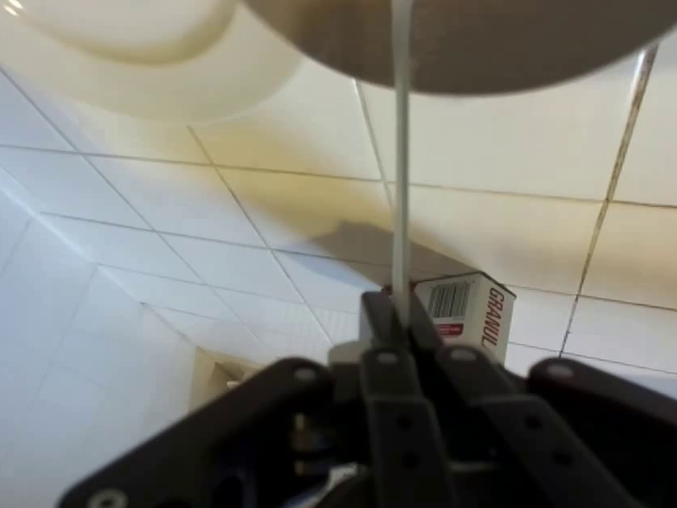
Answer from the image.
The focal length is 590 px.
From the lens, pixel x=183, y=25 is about 0.25 m away.
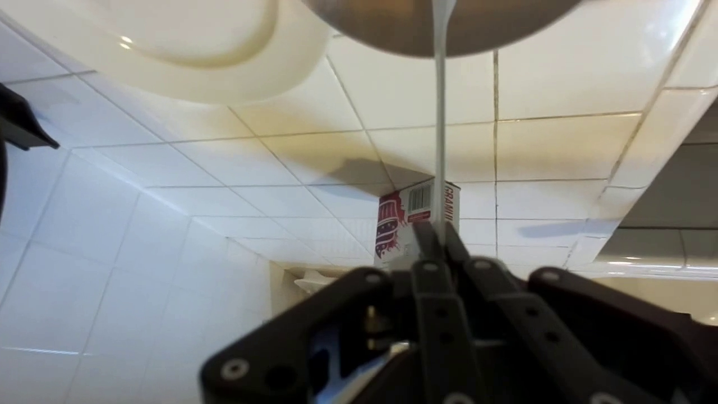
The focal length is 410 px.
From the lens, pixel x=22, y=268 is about 0.44 m away.
